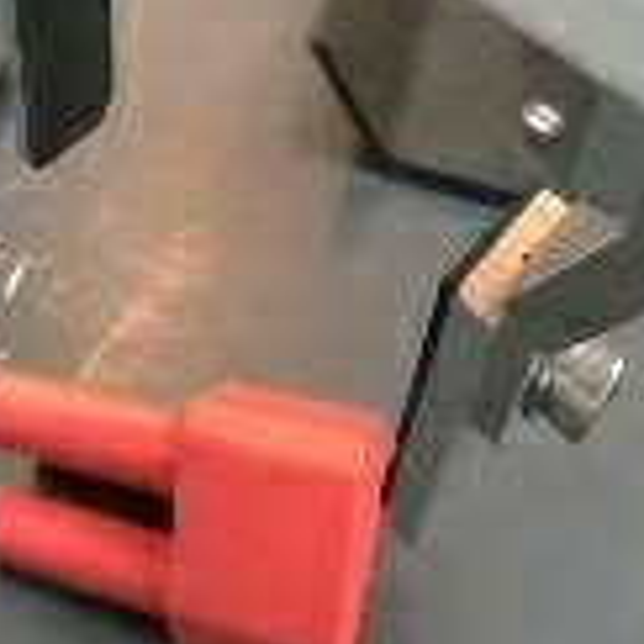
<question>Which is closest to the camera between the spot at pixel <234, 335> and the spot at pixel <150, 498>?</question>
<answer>The spot at pixel <150, 498>.</answer>
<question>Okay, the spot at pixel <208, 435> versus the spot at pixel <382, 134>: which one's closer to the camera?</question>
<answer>The spot at pixel <208, 435>.</answer>
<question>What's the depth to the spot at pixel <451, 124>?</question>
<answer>30.3 centimetres.</answer>
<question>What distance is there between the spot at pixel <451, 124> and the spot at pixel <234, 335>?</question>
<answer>9.7 centimetres.</answer>
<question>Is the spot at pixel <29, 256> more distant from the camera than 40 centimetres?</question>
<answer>Nope.</answer>
